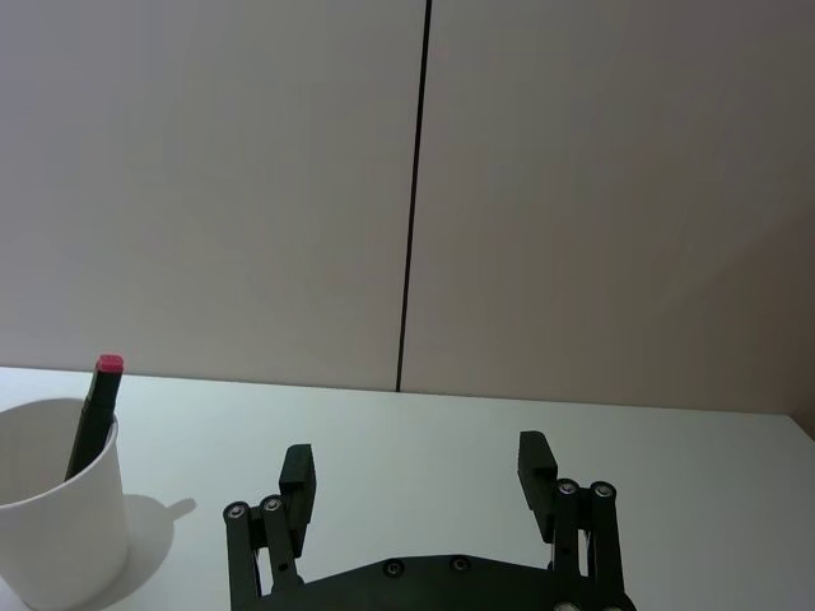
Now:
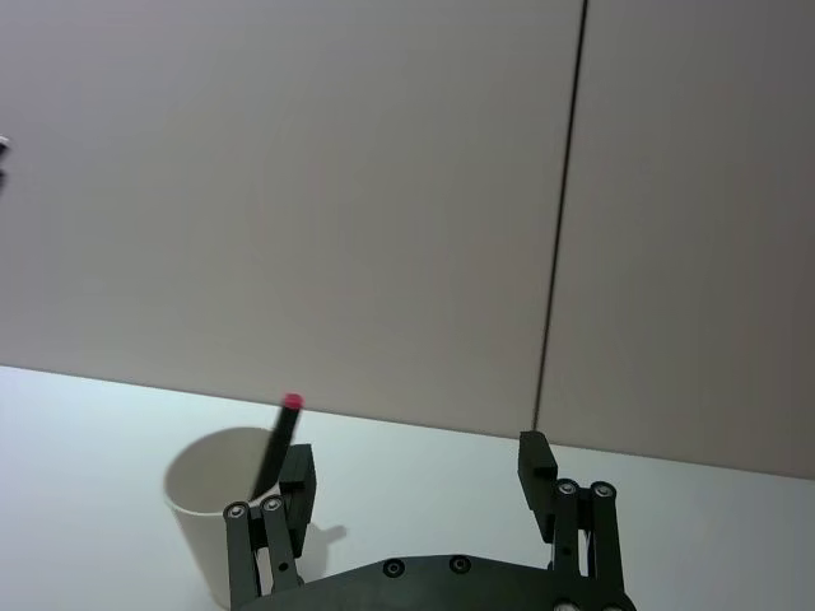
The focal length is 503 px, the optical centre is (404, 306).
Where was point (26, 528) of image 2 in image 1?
out of view
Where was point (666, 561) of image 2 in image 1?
hidden
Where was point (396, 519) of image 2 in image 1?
hidden
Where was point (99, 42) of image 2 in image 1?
out of view
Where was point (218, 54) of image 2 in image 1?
out of view
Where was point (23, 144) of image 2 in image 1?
out of view
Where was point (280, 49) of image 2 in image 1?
out of view
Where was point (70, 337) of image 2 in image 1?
out of view
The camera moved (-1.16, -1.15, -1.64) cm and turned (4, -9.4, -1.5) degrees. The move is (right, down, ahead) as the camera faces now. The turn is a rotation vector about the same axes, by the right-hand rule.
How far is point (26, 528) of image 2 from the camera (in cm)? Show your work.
Same point in image 1: out of view, so can't triangulate
Estimated depth ~ 41.1 cm
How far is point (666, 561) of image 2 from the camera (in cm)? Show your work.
Same point in image 1: hidden, so can't triangulate
Estimated depth ~ 39.8 cm
